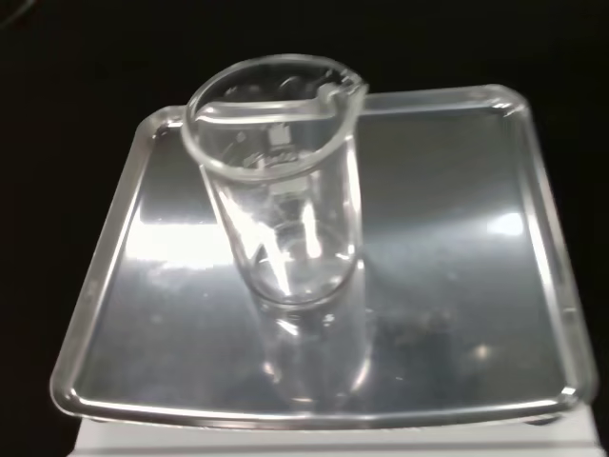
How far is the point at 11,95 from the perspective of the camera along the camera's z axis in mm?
331

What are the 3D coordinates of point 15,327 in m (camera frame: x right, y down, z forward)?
(-0.117, 0.040, 0.235)

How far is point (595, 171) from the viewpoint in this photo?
0.264m

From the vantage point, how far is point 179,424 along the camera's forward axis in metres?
0.201

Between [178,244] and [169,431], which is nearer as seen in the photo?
[169,431]

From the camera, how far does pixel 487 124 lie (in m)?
0.271

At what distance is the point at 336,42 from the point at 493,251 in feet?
0.537

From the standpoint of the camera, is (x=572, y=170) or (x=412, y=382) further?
(x=572, y=170)

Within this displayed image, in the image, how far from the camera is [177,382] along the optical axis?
0.211m

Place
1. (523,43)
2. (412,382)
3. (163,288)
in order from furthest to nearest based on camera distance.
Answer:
(523,43)
(163,288)
(412,382)

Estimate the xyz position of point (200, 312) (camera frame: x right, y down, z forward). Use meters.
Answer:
(-0.042, 0.033, 0.227)

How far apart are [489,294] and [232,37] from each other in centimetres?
21.8

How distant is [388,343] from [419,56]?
17.2cm

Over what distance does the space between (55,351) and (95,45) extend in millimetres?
205

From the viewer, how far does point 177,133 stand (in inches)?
11.52

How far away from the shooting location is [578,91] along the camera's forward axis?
289 millimetres

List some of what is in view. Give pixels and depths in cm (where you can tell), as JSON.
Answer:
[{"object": "small clear beaker", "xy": [281, 217]}, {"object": "white electronic balance", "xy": [458, 257], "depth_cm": 22.9}]

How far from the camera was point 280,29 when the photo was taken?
34.4cm
